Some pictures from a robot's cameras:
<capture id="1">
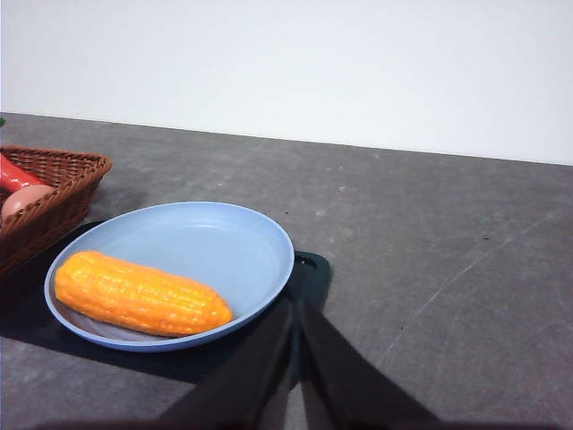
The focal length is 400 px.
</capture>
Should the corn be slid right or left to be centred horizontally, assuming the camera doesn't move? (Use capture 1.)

right

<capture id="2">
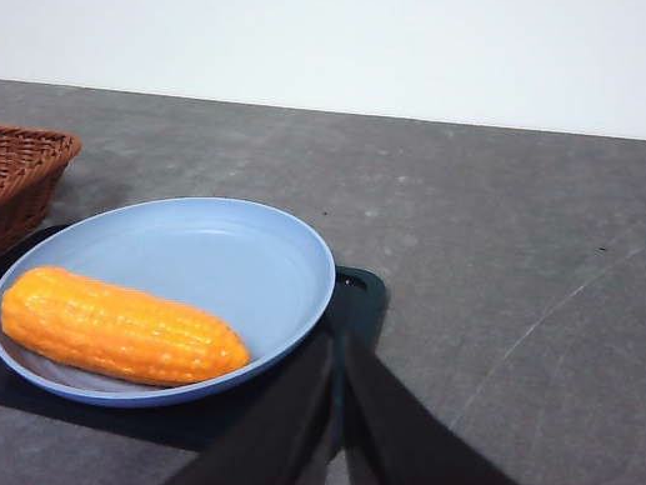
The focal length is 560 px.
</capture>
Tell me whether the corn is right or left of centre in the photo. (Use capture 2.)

left

